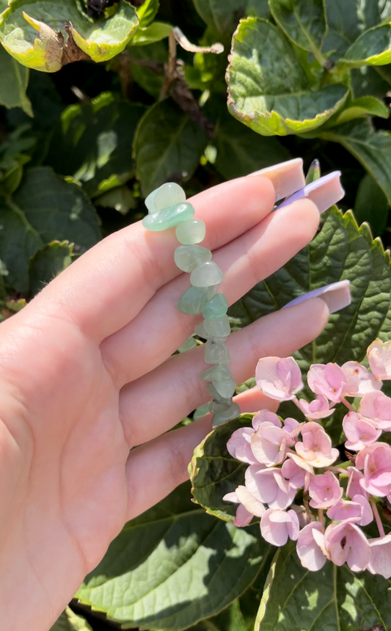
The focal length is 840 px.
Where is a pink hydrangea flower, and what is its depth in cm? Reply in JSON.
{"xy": [311, 547], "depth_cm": 23.6}
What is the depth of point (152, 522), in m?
0.298
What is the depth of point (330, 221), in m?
0.280
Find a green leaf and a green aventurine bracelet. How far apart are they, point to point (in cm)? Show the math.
Green leaf: at (273, 84), depth ≈ 27.8 cm
Green aventurine bracelet: at (199, 294), depth ≈ 26.2 cm
Difference across the image ≈ 7.4 cm
Depth difference = 27.8 − 26.2 = 1.6 cm
Distance = √(difference across the image² + depth difference²) = √(7.4² + 1.6²) = 7.6 cm
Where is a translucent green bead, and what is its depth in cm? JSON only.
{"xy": [169, 218], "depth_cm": 25.6}
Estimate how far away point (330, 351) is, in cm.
28.8
